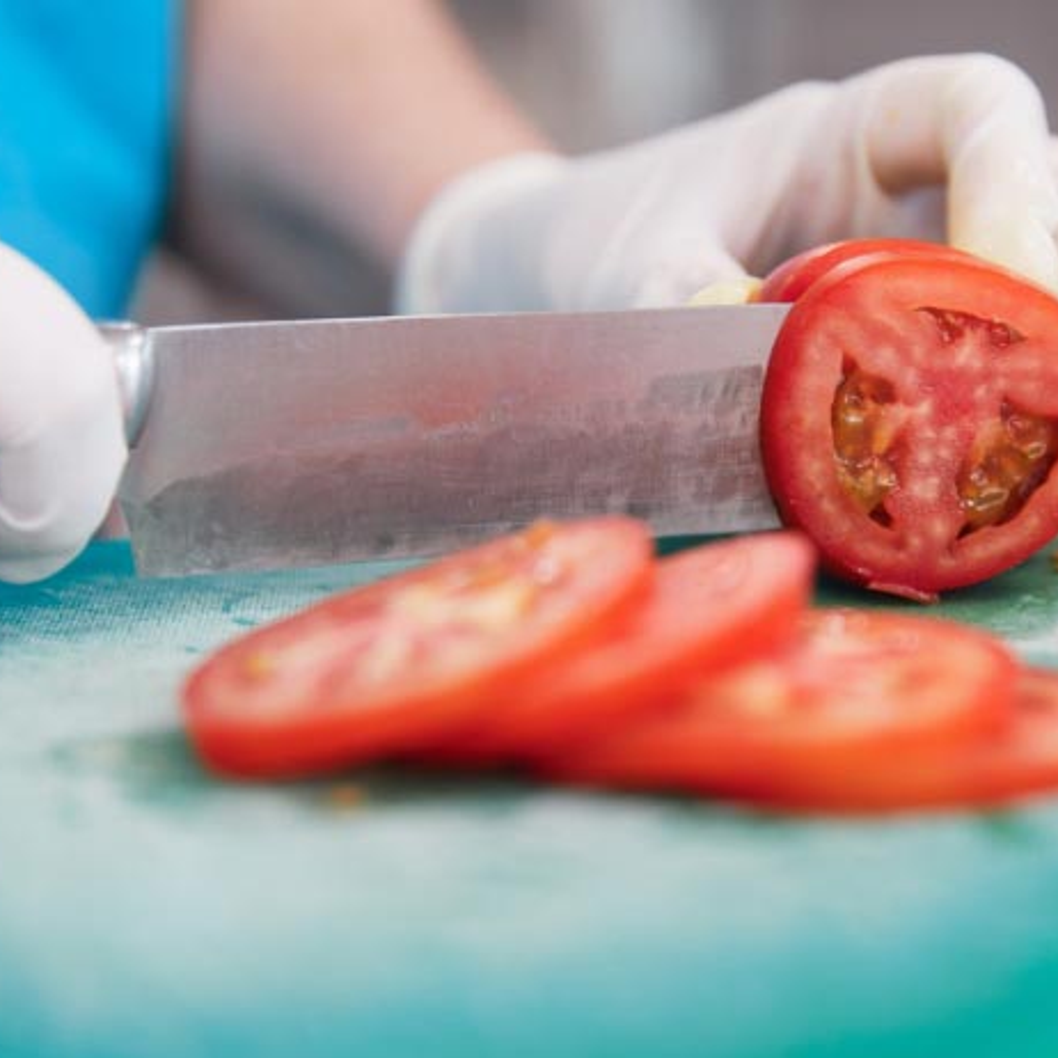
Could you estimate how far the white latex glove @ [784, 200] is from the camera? The camera is 0.540 m from the white latex glove @ [784, 200].
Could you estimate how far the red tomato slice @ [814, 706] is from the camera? The camera is 0.343 m from the red tomato slice @ [814, 706].
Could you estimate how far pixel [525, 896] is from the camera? The camera is 0.327 m from pixel [525, 896].
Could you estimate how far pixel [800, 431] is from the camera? The camera is 0.432 m from pixel [800, 431].
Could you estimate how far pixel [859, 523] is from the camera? The camera is 0.435 m from pixel [859, 523].
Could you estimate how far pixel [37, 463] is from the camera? The camera is 0.415 m from pixel [37, 463].
